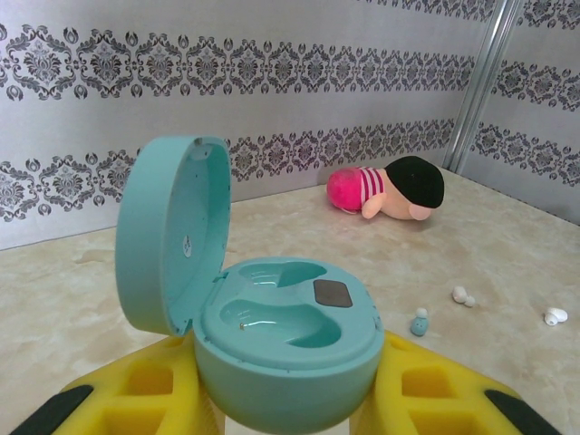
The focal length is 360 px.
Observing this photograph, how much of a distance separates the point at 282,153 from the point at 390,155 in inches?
11.17

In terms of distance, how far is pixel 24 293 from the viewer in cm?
36.0

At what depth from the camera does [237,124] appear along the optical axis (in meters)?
0.519

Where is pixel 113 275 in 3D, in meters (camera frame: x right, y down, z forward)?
(-0.190, 0.062, 0.396)

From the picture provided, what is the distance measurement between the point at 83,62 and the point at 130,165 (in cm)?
12.6

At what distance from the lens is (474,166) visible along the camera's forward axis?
85.2 cm

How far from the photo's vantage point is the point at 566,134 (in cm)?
69.0

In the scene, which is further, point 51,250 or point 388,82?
point 388,82

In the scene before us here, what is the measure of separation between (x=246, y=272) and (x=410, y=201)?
48.1cm

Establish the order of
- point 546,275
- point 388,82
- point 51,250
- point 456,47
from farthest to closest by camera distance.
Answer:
1. point 456,47
2. point 388,82
3. point 546,275
4. point 51,250

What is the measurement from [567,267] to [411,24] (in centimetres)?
46.6

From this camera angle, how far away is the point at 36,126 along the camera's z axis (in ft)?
1.252

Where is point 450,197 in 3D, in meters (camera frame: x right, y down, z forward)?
(0.321, -0.045, 0.682)

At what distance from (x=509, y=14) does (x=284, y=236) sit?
67.1cm

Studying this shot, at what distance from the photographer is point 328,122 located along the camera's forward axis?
61.6cm

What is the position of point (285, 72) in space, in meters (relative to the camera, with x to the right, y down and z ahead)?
(0.003, -0.218, 0.525)

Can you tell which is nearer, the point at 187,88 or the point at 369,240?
the point at 187,88

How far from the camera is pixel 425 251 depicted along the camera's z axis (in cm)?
50.5

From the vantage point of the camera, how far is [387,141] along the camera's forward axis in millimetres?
731

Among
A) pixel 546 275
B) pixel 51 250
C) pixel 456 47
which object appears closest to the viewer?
pixel 51 250

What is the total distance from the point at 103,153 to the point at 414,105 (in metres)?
0.588

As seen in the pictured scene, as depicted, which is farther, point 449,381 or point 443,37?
point 443,37

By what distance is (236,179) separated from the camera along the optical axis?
0.562 meters
